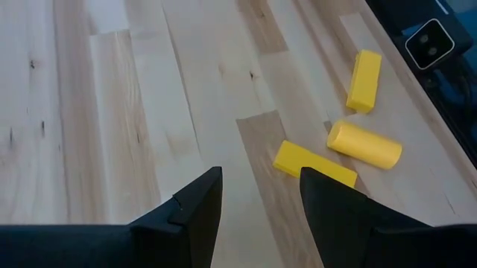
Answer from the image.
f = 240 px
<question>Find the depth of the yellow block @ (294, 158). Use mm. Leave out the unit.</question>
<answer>224</answer>
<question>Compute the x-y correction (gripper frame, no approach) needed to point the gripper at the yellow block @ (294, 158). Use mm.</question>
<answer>right by 39 and down by 41</answer>
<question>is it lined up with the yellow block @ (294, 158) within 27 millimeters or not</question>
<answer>no</answer>
